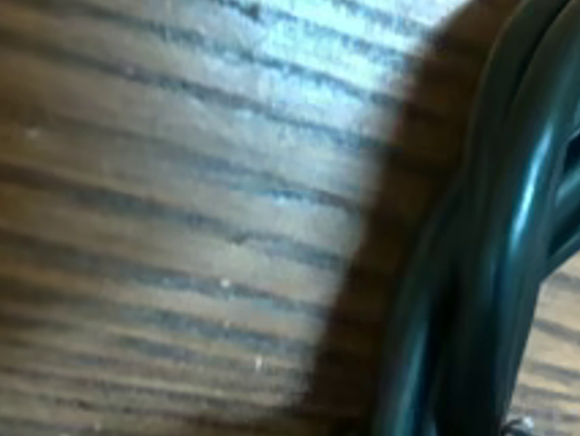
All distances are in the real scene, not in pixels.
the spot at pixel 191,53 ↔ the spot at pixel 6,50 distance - 1.6 cm
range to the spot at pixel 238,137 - 9.1 cm
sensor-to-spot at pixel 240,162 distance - 9.2 cm
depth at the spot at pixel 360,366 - 9.9 cm
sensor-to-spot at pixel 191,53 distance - 8.9 cm
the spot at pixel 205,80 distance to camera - 8.9 cm
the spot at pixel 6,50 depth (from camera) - 8.5 cm
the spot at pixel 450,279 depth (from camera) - 8.8 cm
